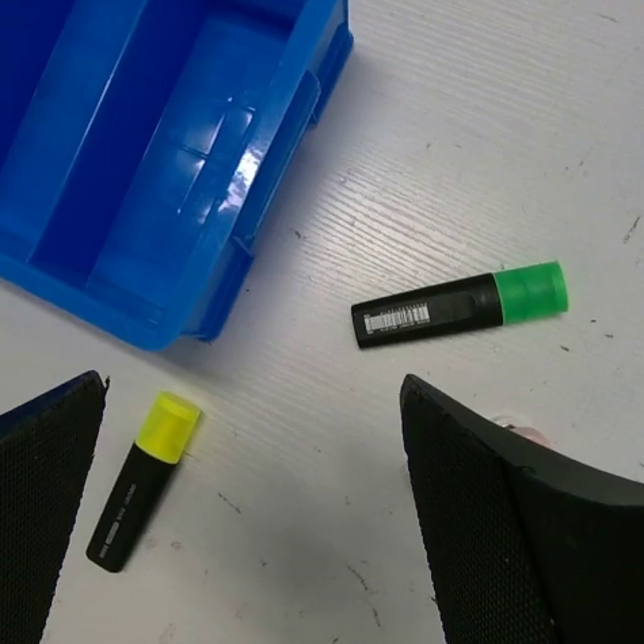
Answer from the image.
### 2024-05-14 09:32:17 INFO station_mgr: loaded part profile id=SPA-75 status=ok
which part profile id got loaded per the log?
The log shows part profile SPA-75 was loaded.

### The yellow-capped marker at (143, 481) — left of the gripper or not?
yes

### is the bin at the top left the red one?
No, the bin at the top left is blue.

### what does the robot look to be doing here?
It looks like a pick-and-place job, probably putting highlighters into the blue bin.

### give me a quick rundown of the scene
A blue plastic bin with a divider sits at the top left of a scuffed white surface. Two black-bodied highlighters lie on the surface, one with a green cap on the right and one with a yellow cap at the lower left. Black gripper fingers come in from both lower sides, and the right one partly hides a small pinkish, clear-looking object.

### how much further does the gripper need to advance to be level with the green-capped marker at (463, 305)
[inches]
around 3.7 inches

